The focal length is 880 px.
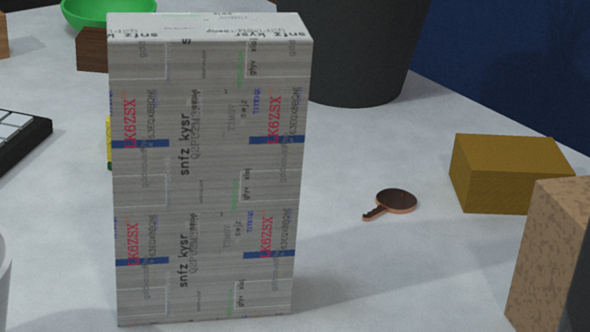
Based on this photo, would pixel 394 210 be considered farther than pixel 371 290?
Yes

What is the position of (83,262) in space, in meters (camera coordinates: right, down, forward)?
(-0.122, 0.056, 0.508)

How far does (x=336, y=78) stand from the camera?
27.41 inches

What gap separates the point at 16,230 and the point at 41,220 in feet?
0.056

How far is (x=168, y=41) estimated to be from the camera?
0.388m

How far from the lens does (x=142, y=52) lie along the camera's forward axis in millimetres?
388

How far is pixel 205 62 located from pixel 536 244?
0.196 metres

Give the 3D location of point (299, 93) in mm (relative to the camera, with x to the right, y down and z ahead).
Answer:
(2, -34, 413)

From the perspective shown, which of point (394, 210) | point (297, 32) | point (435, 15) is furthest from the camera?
point (435, 15)

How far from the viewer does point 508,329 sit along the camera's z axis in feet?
1.584

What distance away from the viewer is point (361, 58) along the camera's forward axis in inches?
26.93

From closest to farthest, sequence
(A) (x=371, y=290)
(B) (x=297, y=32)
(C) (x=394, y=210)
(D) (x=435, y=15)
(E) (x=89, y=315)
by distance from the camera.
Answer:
(B) (x=297, y=32)
(E) (x=89, y=315)
(A) (x=371, y=290)
(C) (x=394, y=210)
(D) (x=435, y=15)

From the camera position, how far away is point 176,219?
435 millimetres

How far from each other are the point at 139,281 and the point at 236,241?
2.12 inches

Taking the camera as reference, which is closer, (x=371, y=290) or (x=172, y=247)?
(x=172, y=247)

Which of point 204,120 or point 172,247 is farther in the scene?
point 172,247

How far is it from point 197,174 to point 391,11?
0.293 m

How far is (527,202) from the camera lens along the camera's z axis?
58.3 centimetres

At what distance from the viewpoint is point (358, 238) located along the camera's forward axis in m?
0.550

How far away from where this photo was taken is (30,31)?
807 millimetres

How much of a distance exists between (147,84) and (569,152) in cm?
39.3

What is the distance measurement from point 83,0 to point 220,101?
0.469 meters

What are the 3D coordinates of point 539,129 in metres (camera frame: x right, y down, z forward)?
(0.278, -0.042, 0.999)
